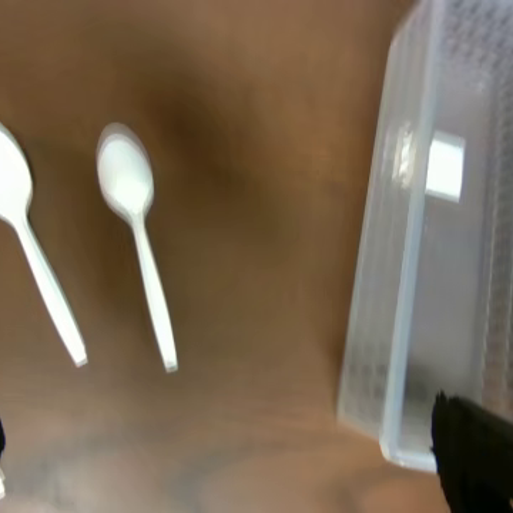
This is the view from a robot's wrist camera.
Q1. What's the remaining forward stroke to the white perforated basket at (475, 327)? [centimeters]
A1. 22.4

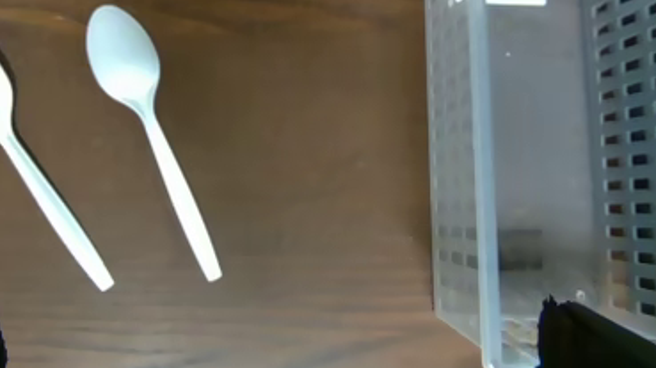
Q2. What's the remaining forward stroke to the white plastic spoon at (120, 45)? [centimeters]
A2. 24.6

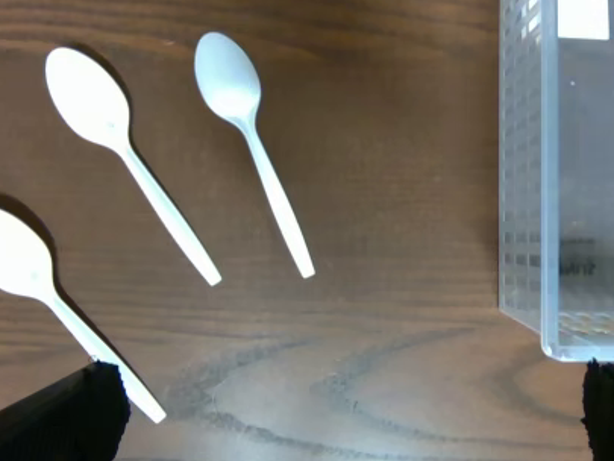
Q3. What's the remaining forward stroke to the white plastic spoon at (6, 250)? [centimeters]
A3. 17.8

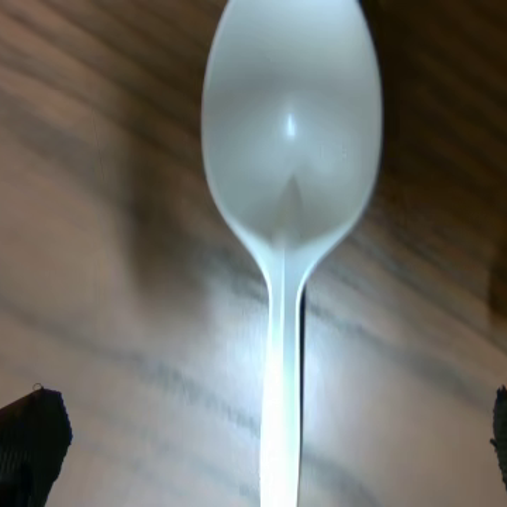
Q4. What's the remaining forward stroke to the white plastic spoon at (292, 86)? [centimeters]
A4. 2.7

